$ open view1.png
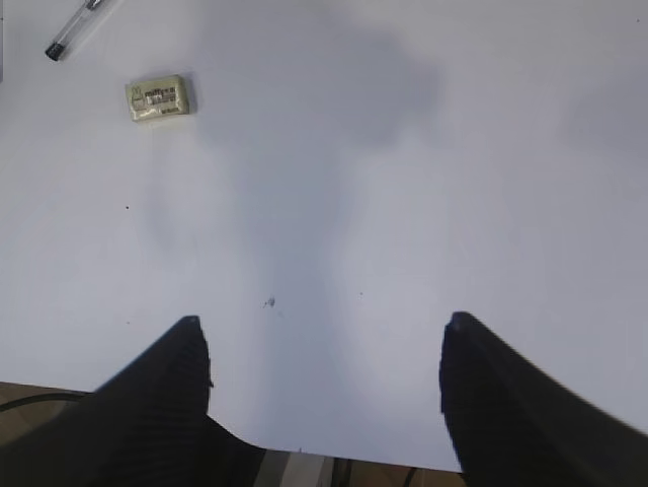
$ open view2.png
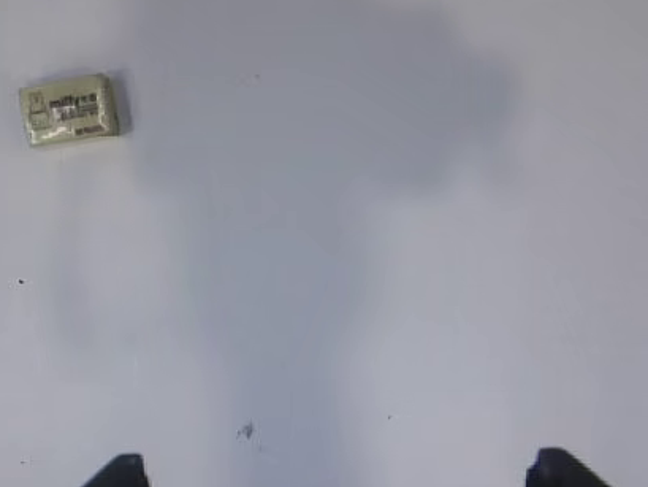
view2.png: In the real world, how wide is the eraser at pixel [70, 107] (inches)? About 0.9 inches
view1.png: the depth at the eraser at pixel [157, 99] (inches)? About 11.4 inches
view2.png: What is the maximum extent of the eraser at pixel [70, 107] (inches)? About 1.4 inches
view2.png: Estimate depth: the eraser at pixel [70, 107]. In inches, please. About 11.3 inches
